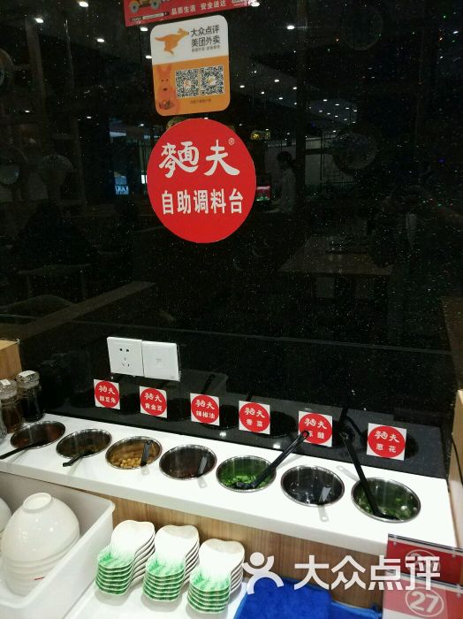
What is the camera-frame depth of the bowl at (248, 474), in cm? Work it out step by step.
Edge pixels: (216, 476), (274, 473)
Real span across the view ≈ 11.9 cm
Apparent span = √((274 - 216)² + (476 - 473)²) = 58 px
Focal length ≈ 410 px
Depth = focal length × real span / apparent span = 410 × 11.9 / 58 = 84.1 cm
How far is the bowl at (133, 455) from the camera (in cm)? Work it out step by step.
Edge pixels: (105, 458), (162, 447)
Real span across the view ≈ 12.7 cm
Apparent span = √((162 - 105)² + (458 - 447)²) = 58 px
Depth = focal length × real span / apparent span = 410 × 12.7 / 58 = 89.8 cm
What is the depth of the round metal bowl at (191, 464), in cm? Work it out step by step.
Edge pixels: (159, 466), (216, 457)
Real span across the view ≈ 12.2 cm
Apparent span = √((216 - 159)² + (466 - 457)²) = 58 px
Depth = focal length × real span / apparent span = 410 × 12.2 / 58 = 86.2 cm
